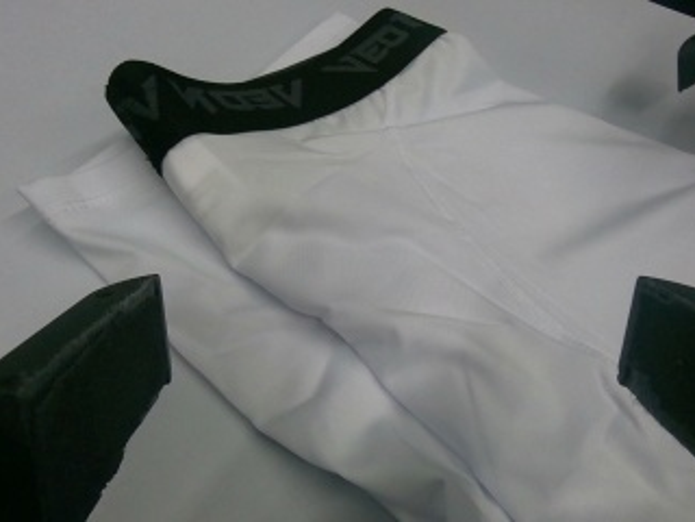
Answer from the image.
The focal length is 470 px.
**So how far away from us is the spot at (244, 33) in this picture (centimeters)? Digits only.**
24

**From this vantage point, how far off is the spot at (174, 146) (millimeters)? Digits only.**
151

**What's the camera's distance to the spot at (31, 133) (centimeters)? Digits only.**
18

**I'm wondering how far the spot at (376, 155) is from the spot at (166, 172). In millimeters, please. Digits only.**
79

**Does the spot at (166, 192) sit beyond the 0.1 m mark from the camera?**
Yes

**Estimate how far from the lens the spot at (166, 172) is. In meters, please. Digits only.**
0.15

